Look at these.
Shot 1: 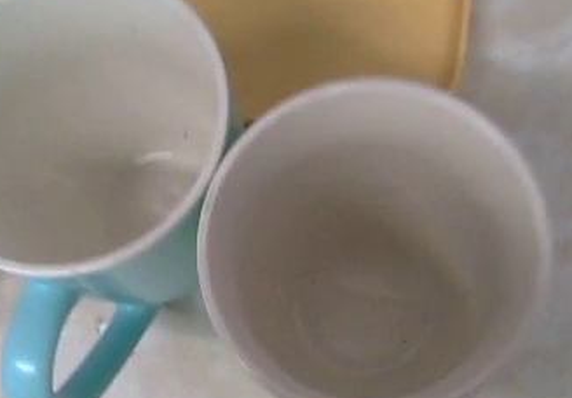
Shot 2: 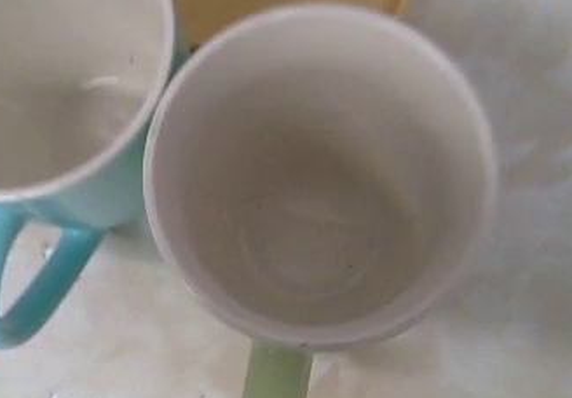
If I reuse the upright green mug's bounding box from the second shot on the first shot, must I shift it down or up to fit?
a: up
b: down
b

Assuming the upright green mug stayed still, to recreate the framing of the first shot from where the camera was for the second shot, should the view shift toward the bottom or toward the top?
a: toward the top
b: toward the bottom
a

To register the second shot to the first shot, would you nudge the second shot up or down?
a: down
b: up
a

